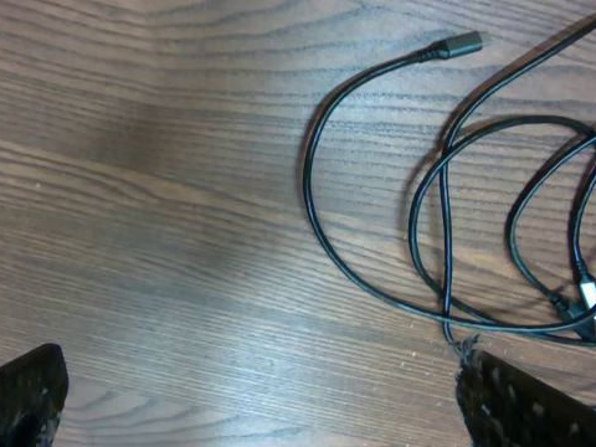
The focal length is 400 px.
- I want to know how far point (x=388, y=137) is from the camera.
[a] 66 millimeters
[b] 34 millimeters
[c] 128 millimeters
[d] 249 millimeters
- [d] 249 millimeters
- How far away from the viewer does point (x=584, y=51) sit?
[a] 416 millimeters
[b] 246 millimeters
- [b] 246 millimeters
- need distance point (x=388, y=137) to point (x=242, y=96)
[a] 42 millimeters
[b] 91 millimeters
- [b] 91 millimeters
